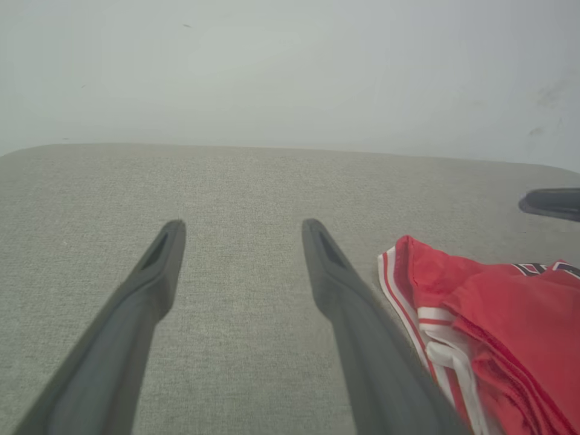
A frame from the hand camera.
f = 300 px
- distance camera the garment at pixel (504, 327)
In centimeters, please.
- About 20.8 cm
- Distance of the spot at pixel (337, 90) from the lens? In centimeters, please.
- About 63.1 cm
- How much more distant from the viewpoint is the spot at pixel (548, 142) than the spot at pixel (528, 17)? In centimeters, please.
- About 19.8 cm
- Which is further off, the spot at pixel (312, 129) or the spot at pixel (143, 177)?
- The spot at pixel (312, 129)
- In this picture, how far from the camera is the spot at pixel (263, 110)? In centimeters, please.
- About 62.4 cm
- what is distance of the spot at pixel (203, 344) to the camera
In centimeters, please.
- About 20.5 cm
